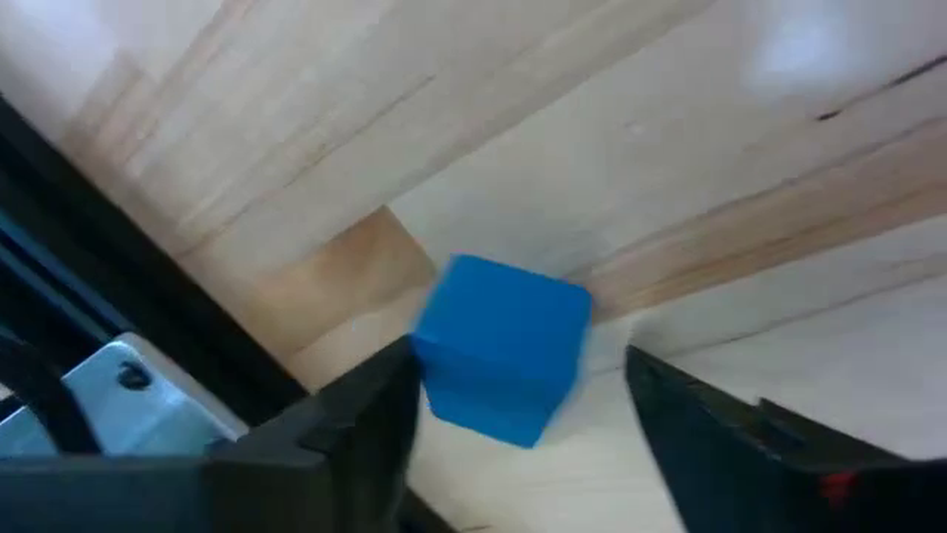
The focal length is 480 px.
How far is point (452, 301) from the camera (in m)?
0.095
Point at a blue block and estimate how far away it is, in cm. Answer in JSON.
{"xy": [497, 333], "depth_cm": 9.1}
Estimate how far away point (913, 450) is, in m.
0.101
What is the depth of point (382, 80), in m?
0.086
